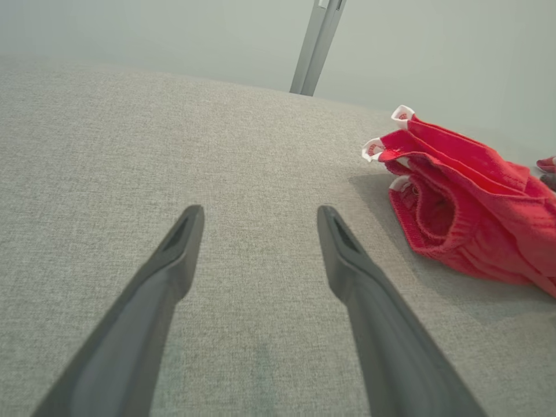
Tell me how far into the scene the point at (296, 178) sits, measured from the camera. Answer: Roughly 0.251m.
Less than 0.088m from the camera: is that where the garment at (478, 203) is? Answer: no
